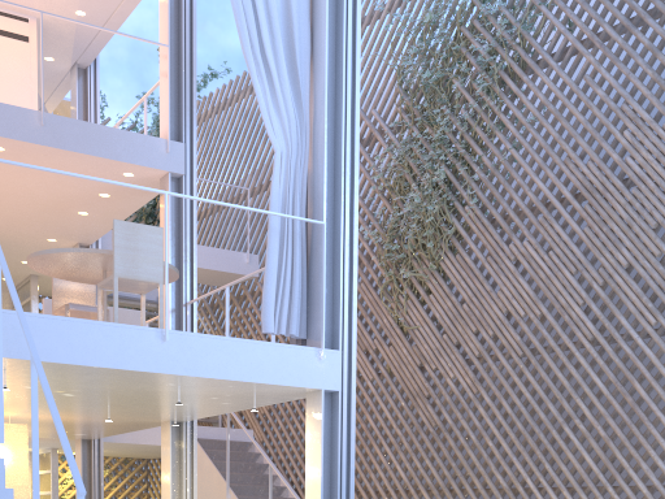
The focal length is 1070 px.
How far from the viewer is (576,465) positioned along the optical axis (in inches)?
221

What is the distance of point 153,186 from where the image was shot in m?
6.70

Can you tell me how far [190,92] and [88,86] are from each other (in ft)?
6.32

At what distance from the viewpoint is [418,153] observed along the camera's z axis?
7.13 metres

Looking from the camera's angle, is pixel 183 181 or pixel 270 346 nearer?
pixel 270 346

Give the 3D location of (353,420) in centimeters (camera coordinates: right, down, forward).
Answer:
(8, 68, 455)

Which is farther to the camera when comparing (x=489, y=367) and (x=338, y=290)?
(x=489, y=367)

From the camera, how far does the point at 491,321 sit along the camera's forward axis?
21.0ft

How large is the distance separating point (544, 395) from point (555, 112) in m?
1.49

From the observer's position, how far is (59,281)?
5218 millimetres

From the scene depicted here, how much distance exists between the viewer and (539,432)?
5904 millimetres

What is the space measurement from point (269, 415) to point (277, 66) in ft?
13.1

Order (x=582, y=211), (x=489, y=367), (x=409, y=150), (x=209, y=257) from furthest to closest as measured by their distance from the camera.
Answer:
1. (x=209, y=257)
2. (x=409, y=150)
3. (x=489, y=367)
4. (x=582, y=211)

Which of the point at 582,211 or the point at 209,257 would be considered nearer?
the point at 582,211

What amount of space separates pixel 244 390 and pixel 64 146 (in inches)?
82.8

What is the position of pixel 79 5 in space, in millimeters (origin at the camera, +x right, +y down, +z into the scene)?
(-1480, -1333, 7502)

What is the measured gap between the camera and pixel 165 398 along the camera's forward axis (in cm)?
504

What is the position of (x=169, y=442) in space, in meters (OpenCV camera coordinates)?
(-0.92, 1.04, 6.09)

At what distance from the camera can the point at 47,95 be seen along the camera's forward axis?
8.91 m

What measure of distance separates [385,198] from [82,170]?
1962 mm

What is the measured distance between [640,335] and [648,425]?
482mm

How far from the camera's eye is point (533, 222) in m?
6.26

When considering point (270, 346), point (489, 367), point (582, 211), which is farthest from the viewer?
point (489, 367)
